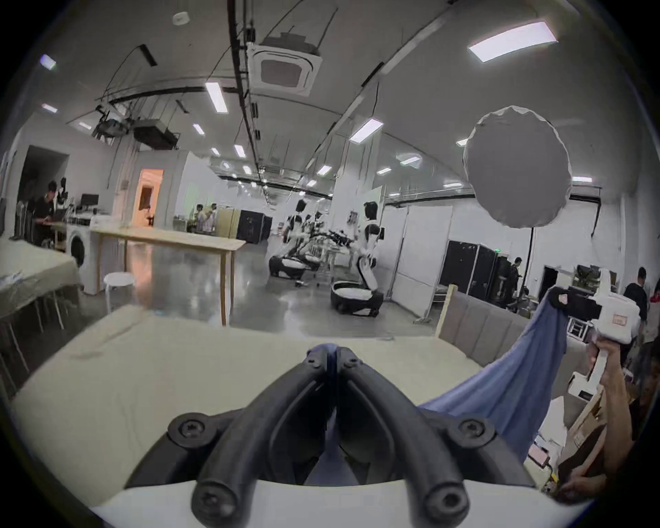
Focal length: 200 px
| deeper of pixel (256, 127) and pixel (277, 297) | pixel (256, 127) |
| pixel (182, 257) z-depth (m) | 3.66 |
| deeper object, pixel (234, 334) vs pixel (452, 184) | pixel (452, 184) |
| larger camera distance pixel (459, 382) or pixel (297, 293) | pixel (297, 293) |
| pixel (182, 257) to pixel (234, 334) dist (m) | 4.14 |
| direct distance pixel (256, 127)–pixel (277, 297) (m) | 7.38 |
